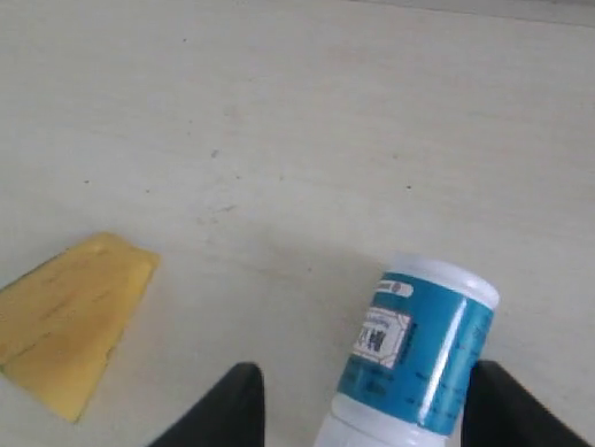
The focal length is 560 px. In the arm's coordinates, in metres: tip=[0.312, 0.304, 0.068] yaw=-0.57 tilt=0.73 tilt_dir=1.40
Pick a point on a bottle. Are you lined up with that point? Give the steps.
Bottle: pixel (419, 357)
Spot straight below the gripper: (400, 405)
Error right in the picture ≈ 0.005 m
Error up in the picture ≈ 0.012 m
Picture right, in the arm's axes = (cos(yaw), sin(yaw)) = (cos(-0.57), sin(-0.57)) = (0.842, -0.540)
Picture up, in the arm's axes = (-sin(yaw), cos(yaw)) = (0.540, 0.842)
Move = error right × picture right + error up × picture up = 0.005 × (0.842, -0.540) + 0.012 × (0.540, 0.842) = (0.011, 0.007) m
Goal = tip + move = (0.312, 0.304) + (0.011, 0.007) = (0.323, 0.311) m
Distance to move = √(0.011² + 0.007²) = 0.013 m
Lined up (within 0.02 m)? 0.013 < 0.02, so yes
